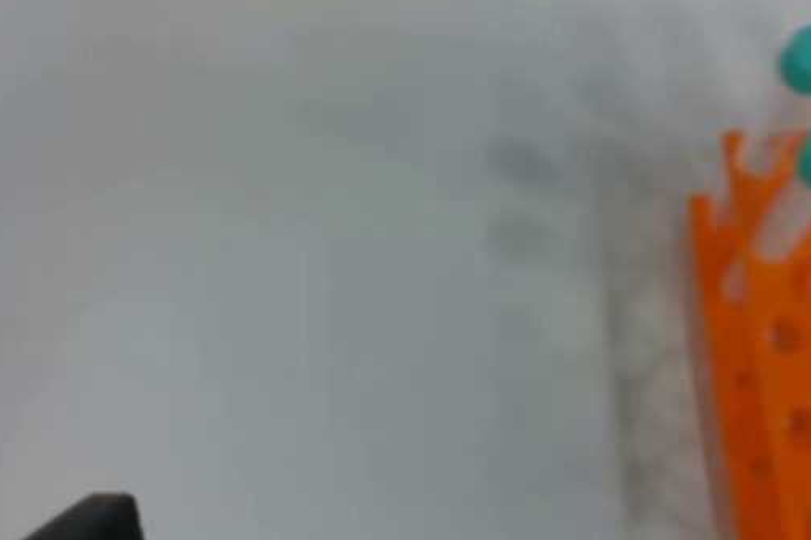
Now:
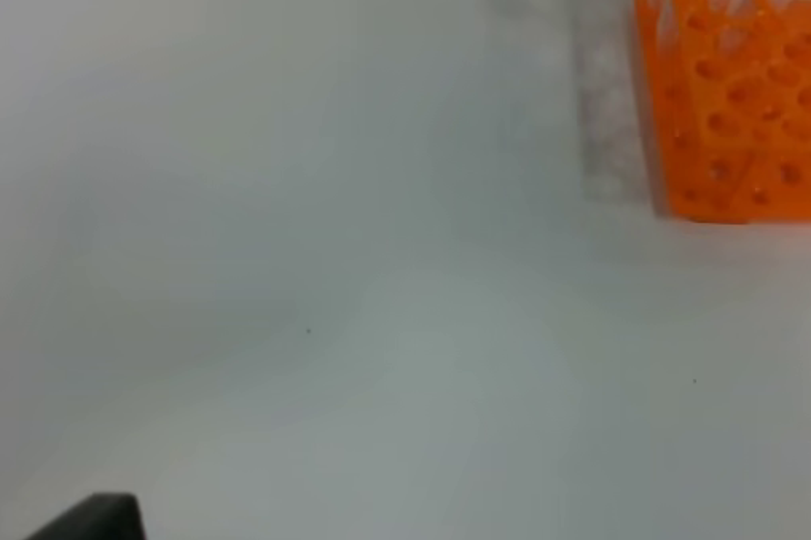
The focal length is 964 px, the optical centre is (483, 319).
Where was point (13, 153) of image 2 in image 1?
out of view
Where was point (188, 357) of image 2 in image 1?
out of view
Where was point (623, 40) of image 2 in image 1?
[677, 280]
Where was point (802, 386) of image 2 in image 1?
out of view
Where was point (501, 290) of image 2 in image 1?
out of view
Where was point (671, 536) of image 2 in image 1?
out of view
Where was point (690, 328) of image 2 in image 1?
out of view
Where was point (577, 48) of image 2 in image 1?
[614, 303]
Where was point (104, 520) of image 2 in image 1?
on the gripper
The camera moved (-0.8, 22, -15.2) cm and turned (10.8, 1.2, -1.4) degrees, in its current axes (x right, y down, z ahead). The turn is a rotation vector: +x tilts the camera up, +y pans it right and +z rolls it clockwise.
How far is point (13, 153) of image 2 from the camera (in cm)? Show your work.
Match in image 1: out of view, so can't triangulate
Depth by eye ≈ 42.9 cm
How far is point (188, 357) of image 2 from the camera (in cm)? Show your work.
Match in image 1: out of view, so can't triangulate
Depth by eye ≈ 38.8 cm
